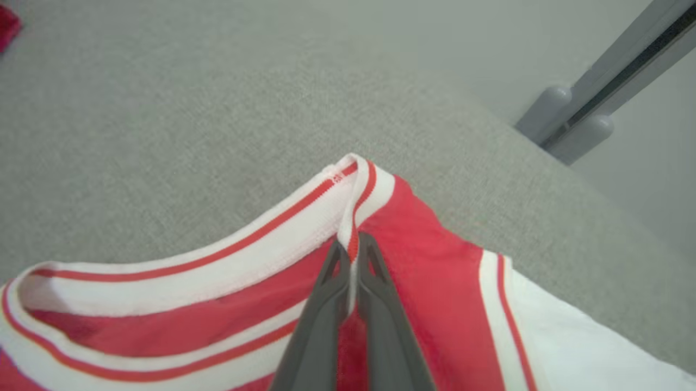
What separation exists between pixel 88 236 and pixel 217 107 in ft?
0.308

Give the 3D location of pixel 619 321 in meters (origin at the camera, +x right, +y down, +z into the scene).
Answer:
(0.135, 0.052, 0.127)

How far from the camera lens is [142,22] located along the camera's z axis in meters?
0.193

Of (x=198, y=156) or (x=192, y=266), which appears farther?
(x=198, y=156)

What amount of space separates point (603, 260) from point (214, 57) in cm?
27.0

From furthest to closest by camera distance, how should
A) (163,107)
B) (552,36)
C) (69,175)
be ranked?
(552,36) > (163,107) > (69,175)

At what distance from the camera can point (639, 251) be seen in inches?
5.95

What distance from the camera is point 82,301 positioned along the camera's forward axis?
0.345 ft

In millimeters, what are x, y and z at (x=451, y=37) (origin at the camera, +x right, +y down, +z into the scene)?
(170, -298, 433)

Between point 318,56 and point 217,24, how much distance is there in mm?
84

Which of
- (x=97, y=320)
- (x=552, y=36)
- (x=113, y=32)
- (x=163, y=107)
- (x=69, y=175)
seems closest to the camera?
(x=97, y=320)

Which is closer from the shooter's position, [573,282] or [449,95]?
[573,282]

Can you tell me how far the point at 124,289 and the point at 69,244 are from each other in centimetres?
4.1

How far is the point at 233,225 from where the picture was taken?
0.415 feet

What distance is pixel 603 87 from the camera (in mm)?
343

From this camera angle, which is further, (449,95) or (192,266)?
(449,95)

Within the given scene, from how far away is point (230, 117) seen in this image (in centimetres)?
15.6

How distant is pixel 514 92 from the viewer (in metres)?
0.426

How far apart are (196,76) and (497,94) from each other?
0.460 metres

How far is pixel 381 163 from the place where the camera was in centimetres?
15.2

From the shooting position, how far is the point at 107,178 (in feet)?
0.436

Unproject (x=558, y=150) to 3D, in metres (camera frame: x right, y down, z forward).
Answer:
(0.341, -0.109, 0.427)

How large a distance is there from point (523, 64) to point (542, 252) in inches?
15.16
